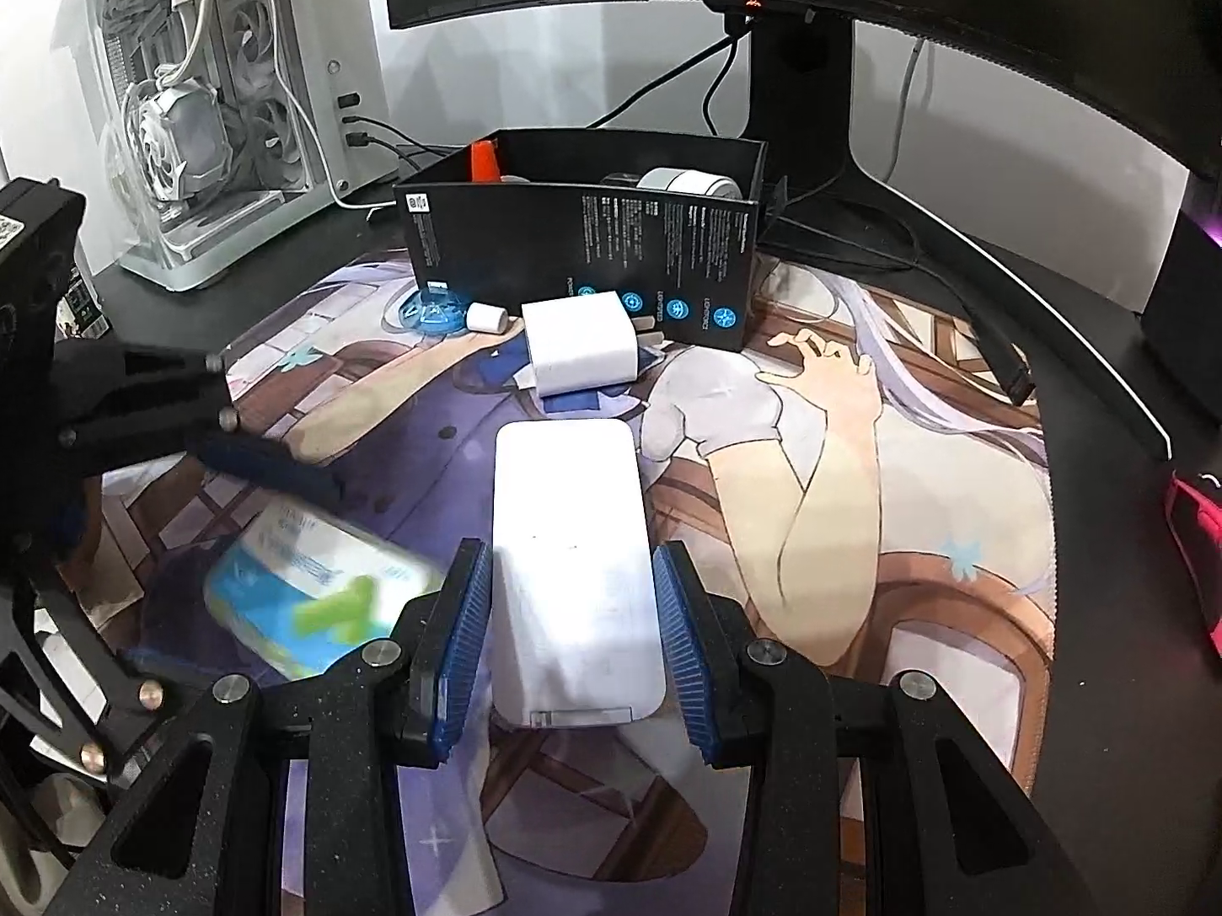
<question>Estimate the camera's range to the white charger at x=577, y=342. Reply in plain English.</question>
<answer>The white charger at x=577, y=342 lies at roughly 19.9 centimeters from the camera.</answer>
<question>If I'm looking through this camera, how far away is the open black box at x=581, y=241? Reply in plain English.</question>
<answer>In camera coordinates, the open black box at x=581, y=241 has a depth of 21.7 centimeters.</answer>
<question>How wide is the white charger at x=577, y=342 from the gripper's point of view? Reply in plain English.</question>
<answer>For the white charger at x=577, y=342, the width is 4.2 centimeters.</answer>
